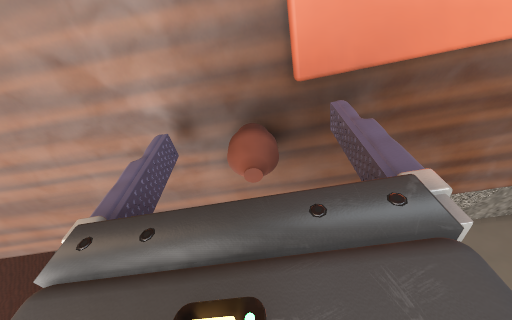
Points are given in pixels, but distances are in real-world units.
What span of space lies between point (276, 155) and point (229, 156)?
0.032 m

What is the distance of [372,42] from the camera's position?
0.127m

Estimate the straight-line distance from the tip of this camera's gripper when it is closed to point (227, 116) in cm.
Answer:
2.2

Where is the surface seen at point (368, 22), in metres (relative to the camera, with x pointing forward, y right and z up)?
(0.121, 0.063, 0.077)

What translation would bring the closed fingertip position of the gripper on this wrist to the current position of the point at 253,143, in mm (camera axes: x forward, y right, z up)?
(-13, 3, -10)

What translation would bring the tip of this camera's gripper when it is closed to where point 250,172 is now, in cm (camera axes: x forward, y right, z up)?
(-1.7, 0.2, -2.8)

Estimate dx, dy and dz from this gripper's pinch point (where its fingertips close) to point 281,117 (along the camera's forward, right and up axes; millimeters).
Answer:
(11, 24, 12)

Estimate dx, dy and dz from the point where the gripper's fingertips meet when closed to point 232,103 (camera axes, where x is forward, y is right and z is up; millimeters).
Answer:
(4, -12, 20)

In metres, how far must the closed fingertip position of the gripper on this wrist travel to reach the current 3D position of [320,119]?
0.056

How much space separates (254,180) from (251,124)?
1.79 inches

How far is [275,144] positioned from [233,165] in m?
0.032

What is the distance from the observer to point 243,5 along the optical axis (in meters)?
0.121

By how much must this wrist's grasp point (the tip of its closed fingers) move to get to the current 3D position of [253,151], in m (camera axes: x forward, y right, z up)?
(-0.014, 0.003, -0.015)

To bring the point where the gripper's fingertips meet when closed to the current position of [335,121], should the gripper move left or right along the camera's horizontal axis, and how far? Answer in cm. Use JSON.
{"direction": "right", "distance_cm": 5.4}

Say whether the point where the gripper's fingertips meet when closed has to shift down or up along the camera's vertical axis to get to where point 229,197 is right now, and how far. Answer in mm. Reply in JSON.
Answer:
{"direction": "down", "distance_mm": 57}

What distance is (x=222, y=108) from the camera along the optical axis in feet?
0.516

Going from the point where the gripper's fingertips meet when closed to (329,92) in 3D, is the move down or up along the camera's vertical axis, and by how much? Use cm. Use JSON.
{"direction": "up", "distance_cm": 2.7}

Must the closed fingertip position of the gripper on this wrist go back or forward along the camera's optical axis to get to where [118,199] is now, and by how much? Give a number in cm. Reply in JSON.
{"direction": "back", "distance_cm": 5.0}

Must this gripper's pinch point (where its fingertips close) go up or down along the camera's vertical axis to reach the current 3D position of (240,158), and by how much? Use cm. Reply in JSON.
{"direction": "down", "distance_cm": 1.9}

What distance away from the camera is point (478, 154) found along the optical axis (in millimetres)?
188
